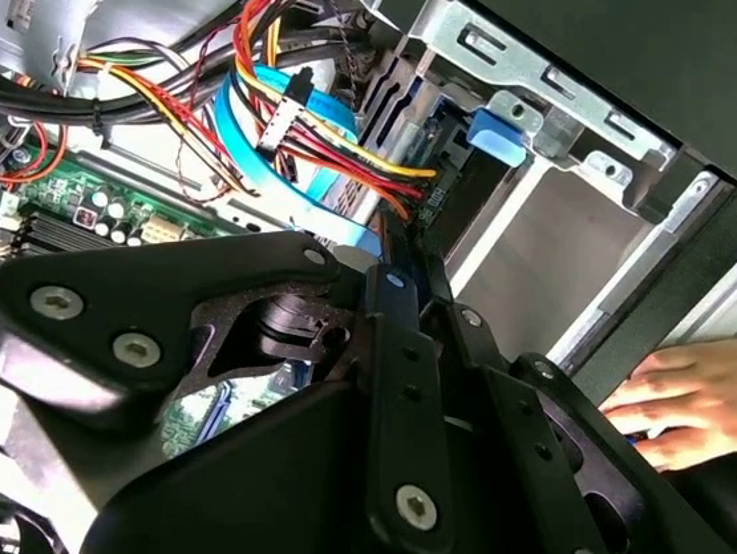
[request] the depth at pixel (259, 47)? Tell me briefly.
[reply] Pixel (259, 47) is at a depth of 20.5 centimeters.
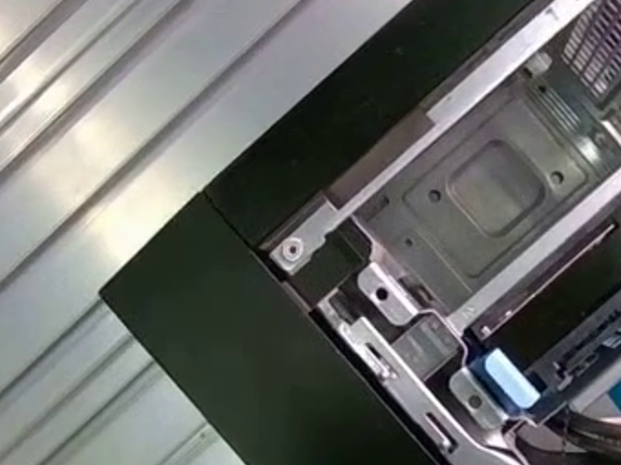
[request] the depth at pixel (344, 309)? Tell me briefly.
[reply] Pixel (344, 309) is at a depth of 17.7 centimeters.
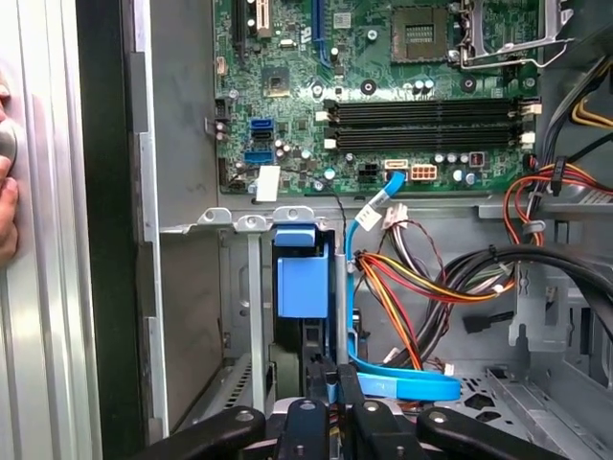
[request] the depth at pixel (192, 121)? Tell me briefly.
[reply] Pixel (192, 121) is at a depth of 25.7 centimeters.
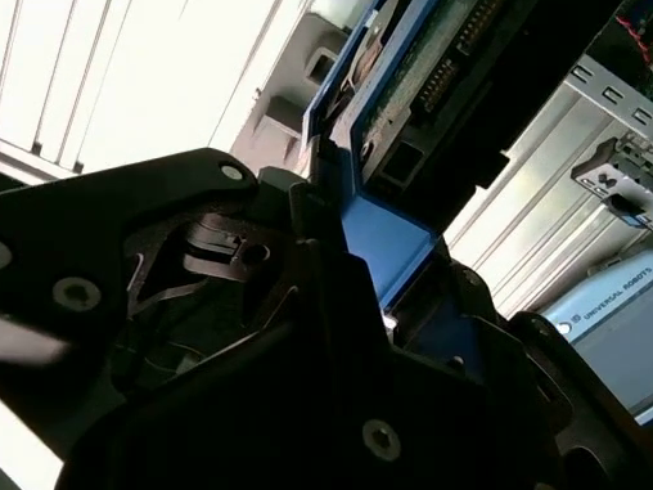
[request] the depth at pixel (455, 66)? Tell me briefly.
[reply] Pixel (455, 66) is at a depth of 11.7 centimeters.
